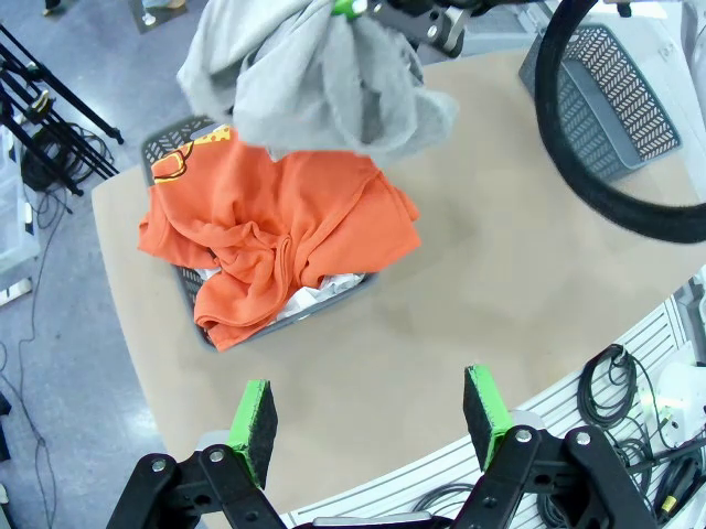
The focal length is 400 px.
depth check: pixel 147,197 beyond pixel 73,459? (yes/no) -> no
depth of pixel 21,144
No need to be exact. -> 1.5 m
What's the distance from my viewpoint to pixel 680,355? No need to be exact. -> 0.7 m
How far is pixel 534,31 from me, looking through this camera? No need to be exact. -> 1.8 m
Looking at this photo, what's the depth of pixel 513,247? No need to be exact. -> 0.6 m
Pixel 680,355 from pixel 534,31, distance? No need to be exact. -> 1.8 m
